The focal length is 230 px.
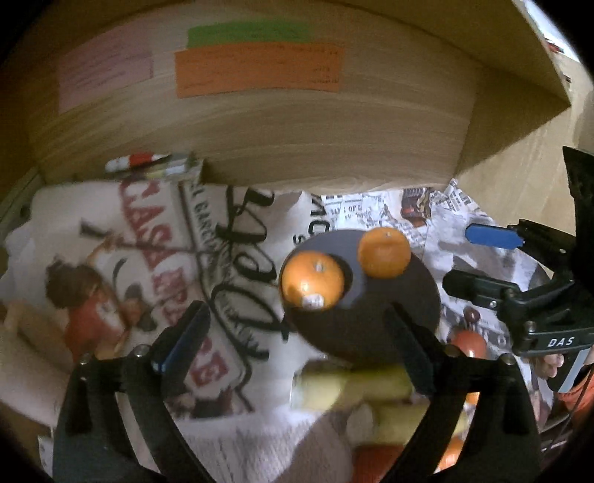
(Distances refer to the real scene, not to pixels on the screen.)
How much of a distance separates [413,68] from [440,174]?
242 millimetres

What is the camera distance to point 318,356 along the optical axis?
203 mm

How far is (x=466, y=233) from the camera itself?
17.1 cm

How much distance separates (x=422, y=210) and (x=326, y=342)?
1.185 ft

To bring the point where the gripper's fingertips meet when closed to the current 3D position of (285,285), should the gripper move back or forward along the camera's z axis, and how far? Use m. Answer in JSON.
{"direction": "forward", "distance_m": 0.089}

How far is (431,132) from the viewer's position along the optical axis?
13.24 inches

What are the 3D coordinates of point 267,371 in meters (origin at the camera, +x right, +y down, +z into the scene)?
(-0.028, 0.125, 0.189)

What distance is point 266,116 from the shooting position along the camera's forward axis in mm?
257

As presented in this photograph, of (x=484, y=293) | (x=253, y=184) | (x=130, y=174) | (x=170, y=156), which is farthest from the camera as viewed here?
(x=253, y=184)

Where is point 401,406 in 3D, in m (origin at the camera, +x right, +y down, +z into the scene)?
(0.085, 0.137, 0.135)

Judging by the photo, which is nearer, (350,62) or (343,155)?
(350,62)

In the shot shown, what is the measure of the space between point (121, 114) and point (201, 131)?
113 mm

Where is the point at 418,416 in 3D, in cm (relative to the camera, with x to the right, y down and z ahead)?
(9.8, 14.3, 12.3)

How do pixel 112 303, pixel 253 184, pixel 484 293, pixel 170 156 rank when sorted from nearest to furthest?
pixel 484 293 < pixel 112 303 < pixel 170 156 < pixel 253 184

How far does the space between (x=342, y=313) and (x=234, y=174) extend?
8.88 inches

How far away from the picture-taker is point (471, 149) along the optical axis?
35.1cm

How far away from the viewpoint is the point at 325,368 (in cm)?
18.3

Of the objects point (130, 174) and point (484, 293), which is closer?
point (484, 293)

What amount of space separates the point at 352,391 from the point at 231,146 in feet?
0.983

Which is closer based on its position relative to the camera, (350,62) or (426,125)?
(350,62)

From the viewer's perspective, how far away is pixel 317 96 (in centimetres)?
25.7

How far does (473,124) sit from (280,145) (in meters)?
0.408

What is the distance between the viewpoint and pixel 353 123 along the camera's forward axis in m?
0.297

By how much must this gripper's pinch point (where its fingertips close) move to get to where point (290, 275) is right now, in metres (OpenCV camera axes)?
(-0.007, 0.000, 0.086)

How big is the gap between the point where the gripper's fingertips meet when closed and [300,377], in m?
0.083

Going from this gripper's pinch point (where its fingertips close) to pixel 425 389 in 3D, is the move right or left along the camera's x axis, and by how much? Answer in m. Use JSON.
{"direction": "right", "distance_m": 0.047}

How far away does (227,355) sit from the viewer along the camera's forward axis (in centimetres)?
19.7
